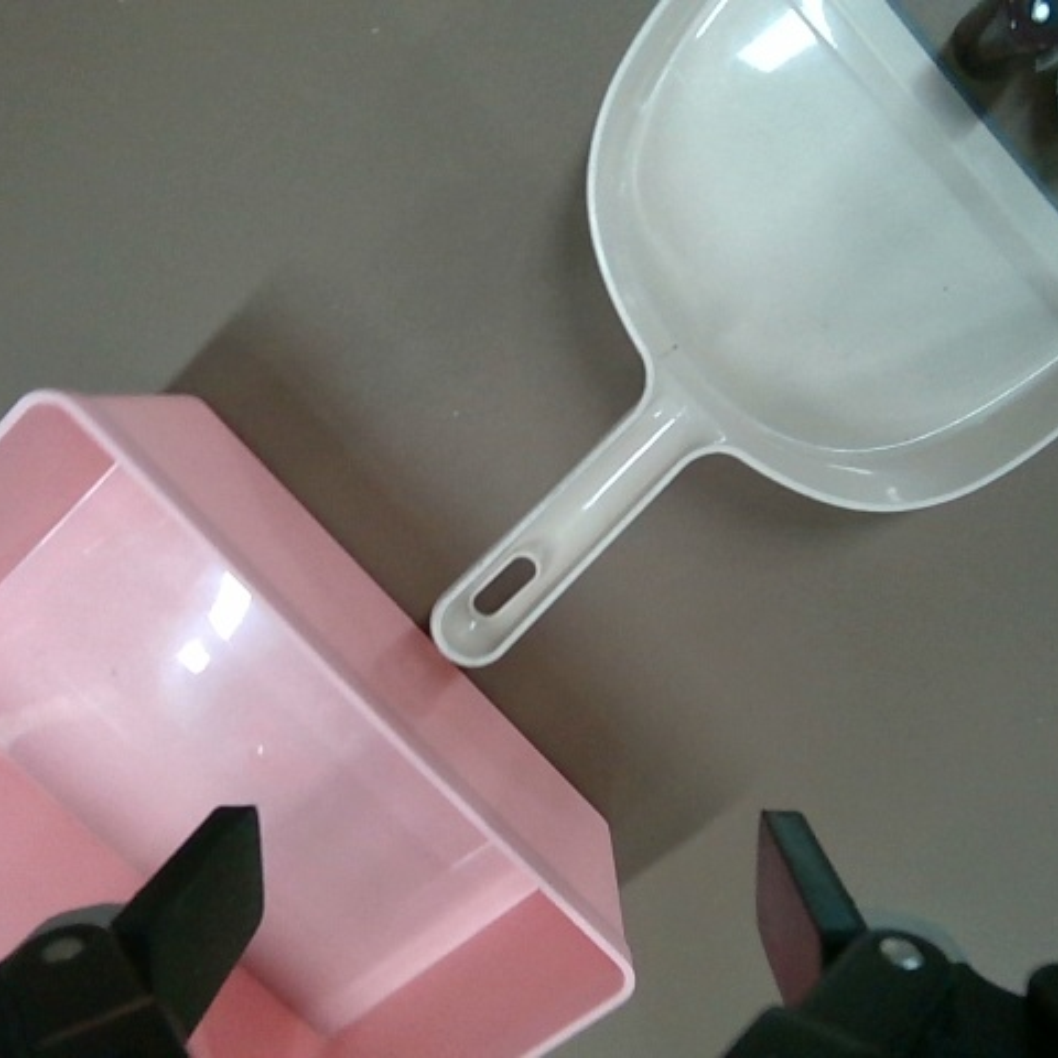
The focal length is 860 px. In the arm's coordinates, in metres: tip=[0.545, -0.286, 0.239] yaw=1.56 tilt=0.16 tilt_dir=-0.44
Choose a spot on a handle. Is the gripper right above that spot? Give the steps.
Handle: at (523, 574)
Going straight down, the gripper lands at: (573, 553)
Offset right in the image: about -0.016 m
Offset up in the image: about 0.008 m, ignoring height (the point only appears below the landing spot because of the viewpoint)
Image right, in the arm's axes = (cos(yaw), sin(yaw)) = (cos(1.56), sin(1.56)) = (0.011, 1.000)
Image up, in the arm's axes = (-sin(yaw), cos(yaw)) = (-1.000, 0.011)
Move = offset right * image right + offset up * image up = -0.016 * (0.011, 1.000) + 0.008 * (-1.000, 0.011) = (-0.008, -0.016) m
New position = tip + move = (0.545, -0.286) + (-0.008, -0.016) = (0.537, -0.302) m
Distance to move = sqrt((-0.008)^2 + (-0.016)^2) = 0.018 m
Lined up (within 0.02 m)? 0.018 < 0.02, so yes
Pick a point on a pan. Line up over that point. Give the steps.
Pan: at (860, 307)
Going straight down, the gripper lands at: (573, 553)
Offset right in the image: about 0.124 m
Offset up in the image: about 0.109 m
Image right, in the arm's axes = (cos(yaw), sin(yaw)) = (cos(1.56), sin(1.56)) = (0.011, 1.000)
Image up, in the arm's axes = (-sin(yaw), cos(yaw)) = (-1.000, 0.011)
Move = offset right * image right + offset up * image up = 0.124 * (0.011, 1.000) + 0.109 * (-1.000, 0.011) = (-0.108, 0.125) m
New position = tip + move = (0.545, -0.286) + (-0.108, 0.125) = (0.437, -0.161) m
Distance to move = sqrt((-0.108)^2 + 0.125^2) = 0.165 m
Lined up before the move (within 0.02 m)? 0.165 >= 0.02, so no
